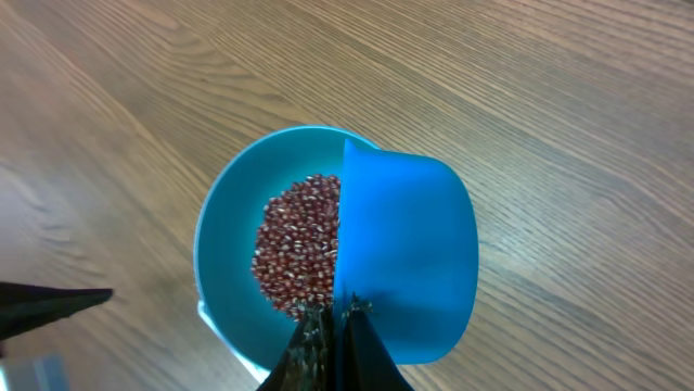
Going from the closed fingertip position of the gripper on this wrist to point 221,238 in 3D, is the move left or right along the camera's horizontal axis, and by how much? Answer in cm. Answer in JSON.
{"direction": "left", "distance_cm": 9.6}

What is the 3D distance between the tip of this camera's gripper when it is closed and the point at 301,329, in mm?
22

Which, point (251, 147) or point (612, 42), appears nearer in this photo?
point (251, 147)

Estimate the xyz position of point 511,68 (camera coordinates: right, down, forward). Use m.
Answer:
(0.152, -0.113, 0.317)

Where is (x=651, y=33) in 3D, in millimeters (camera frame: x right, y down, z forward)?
(256, -134, 291)

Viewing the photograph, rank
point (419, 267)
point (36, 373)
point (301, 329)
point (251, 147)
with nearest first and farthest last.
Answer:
point (301, 329)
point (419, 267)
point (36, 373)
point (251, 147)

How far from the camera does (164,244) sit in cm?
38.5

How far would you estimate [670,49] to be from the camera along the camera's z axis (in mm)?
286

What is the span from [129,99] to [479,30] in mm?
408

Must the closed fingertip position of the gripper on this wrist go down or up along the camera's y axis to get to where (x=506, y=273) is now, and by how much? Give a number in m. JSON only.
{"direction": "down", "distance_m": 0.031}

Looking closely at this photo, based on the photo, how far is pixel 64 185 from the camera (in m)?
0.44

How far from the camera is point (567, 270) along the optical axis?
11.03 inches

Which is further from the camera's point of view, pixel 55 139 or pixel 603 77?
pixel 55 139

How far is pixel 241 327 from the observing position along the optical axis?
25.5 cm

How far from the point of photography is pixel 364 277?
0.10 metres

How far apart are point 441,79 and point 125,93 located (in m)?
0.38

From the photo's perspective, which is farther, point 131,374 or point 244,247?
point 131,374

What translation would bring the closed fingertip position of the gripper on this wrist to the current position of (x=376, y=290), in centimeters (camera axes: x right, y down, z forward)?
(0.9, -0.8, 0.3)

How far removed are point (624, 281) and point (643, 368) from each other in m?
0.06

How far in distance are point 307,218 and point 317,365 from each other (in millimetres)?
231

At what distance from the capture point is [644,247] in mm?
269

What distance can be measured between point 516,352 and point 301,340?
0.28 metres

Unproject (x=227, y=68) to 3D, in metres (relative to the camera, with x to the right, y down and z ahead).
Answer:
(-0.133, -0.142, 0.400)

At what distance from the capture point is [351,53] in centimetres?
36.1

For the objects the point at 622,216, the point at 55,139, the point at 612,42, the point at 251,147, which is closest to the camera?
the point at 251,147

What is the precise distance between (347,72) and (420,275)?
298 mm

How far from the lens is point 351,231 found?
3.92 inches
